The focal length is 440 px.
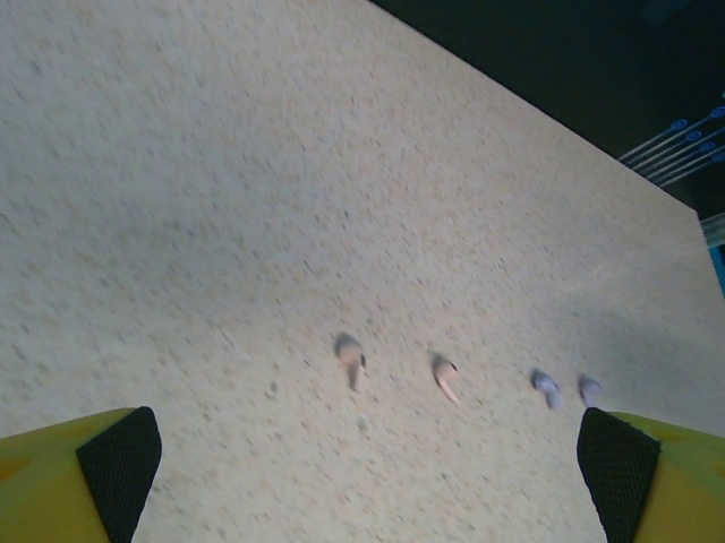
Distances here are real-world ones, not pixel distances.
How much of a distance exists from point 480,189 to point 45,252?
0.364 m

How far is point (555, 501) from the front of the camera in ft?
1.140

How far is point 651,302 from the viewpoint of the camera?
551 mm

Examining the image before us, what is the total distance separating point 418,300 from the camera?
0.347 m

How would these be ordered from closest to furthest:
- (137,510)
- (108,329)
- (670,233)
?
(137,510) → (108,329) → (670,233)

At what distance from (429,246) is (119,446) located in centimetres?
31.6

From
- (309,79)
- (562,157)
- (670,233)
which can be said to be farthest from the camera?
(670,233)

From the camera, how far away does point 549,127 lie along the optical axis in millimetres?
575

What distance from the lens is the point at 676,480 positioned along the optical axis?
6.7 cm

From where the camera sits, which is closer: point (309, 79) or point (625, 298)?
point (309, 79)

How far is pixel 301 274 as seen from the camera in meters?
0.300

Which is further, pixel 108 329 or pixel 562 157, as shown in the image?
pixel 562 157

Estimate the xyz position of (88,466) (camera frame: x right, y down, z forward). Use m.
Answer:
(-0.046, 0.033, 0.073)

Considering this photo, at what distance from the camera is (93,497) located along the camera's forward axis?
0.242 ft

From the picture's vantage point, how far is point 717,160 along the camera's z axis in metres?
0.643

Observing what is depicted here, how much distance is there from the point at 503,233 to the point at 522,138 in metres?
0.160

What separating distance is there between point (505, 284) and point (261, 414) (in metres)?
0.258

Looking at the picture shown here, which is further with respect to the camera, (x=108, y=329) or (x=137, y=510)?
(x=108, y=329)

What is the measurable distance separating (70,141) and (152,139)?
0.147ft

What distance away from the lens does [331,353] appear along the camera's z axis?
29.1 centimetres

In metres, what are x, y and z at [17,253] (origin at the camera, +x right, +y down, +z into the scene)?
(-0.173, -0.008, 0.218)

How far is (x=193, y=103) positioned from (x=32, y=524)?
0.293 meters

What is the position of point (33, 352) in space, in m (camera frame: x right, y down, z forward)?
(-0.157, 0.039, 0.208)
